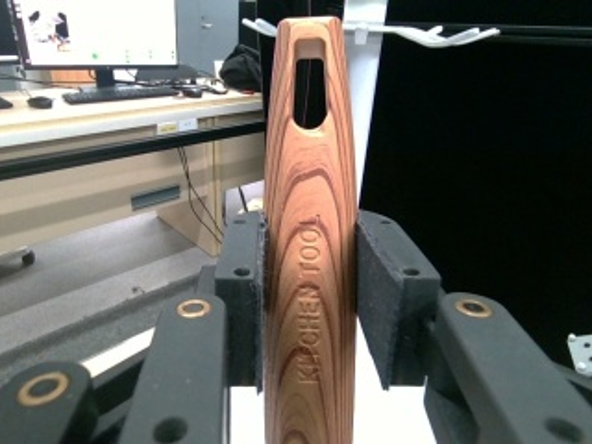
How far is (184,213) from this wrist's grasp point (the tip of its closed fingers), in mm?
1869

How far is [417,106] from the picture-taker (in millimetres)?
1132

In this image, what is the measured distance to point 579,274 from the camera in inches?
39.01

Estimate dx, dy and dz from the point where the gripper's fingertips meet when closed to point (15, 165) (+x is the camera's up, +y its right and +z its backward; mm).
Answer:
(140, -658, -775)

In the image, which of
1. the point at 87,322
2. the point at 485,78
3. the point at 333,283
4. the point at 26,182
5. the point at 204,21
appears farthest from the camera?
the point at 204,21

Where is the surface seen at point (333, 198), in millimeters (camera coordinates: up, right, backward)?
(6, 9, -100)

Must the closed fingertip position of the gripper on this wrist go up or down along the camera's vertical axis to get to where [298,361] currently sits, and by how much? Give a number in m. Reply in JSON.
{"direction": "down", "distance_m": 0.027}

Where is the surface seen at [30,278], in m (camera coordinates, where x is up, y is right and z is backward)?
(-0.237, -1.114, -1.597)

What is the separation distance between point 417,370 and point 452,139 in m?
1.11

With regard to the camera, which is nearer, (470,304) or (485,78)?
(470,304)

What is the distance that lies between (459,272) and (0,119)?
4.668 feet

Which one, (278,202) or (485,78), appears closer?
(278,202)

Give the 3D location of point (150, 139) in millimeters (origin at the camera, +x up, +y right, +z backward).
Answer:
(233, -412, -1109)

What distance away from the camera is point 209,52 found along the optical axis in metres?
4.66

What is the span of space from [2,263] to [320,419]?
2.01m

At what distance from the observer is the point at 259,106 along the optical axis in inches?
65.51

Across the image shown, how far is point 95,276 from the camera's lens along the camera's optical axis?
1642mm

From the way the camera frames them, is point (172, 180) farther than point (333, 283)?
Yes

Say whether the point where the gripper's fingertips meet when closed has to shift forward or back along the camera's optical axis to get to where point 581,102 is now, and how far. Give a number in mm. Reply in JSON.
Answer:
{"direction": "forward", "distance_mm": 781}

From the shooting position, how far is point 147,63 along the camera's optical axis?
1.64 m

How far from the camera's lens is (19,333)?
4.338 feet

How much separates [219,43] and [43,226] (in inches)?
158.03

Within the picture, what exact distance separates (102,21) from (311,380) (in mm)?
1752

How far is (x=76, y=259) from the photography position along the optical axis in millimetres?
1745

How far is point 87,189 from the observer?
1.33 meters

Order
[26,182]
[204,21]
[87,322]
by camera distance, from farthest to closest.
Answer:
[204,21] > [87,322] > [26,182]

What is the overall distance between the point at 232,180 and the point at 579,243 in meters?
1.24
